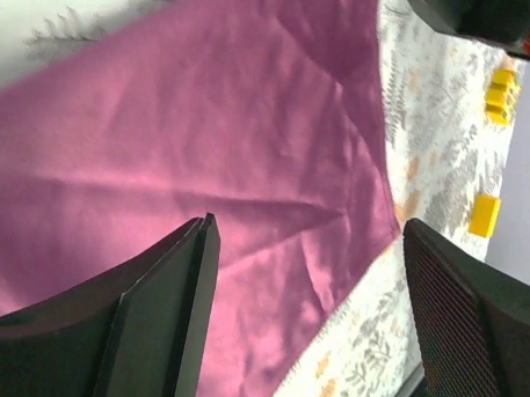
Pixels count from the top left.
Q1. What is the lateral distance, with direction, from the gripper tips to the cloth seen at 211,115?
A1. Left: 1.6 in.

Q2. Forward distance along the gripper's axis, fingertips to the cloth seen at 211,115?
A2. 2.7 in.

